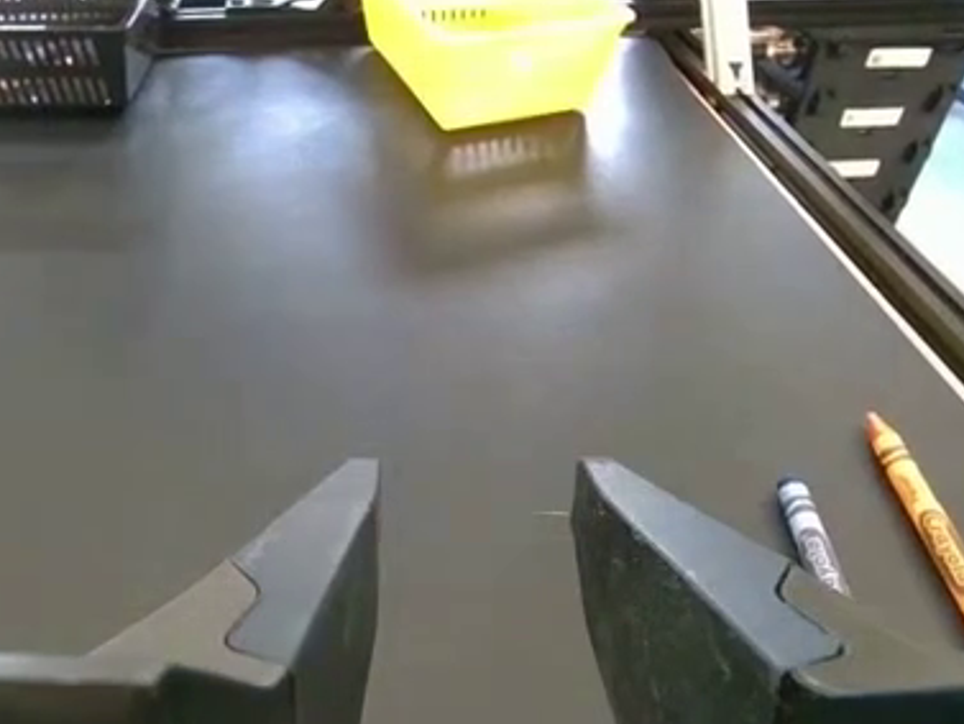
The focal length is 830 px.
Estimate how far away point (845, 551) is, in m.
0.244
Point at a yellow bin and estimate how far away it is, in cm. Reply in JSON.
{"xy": [484, 52], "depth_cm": 40.8}
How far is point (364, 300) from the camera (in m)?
0.338
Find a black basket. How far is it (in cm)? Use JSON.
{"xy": [19, 37], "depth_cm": 43.2}
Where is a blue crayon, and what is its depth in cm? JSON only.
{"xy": [796, 502], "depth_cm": 24.6}
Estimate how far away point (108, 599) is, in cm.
23.3
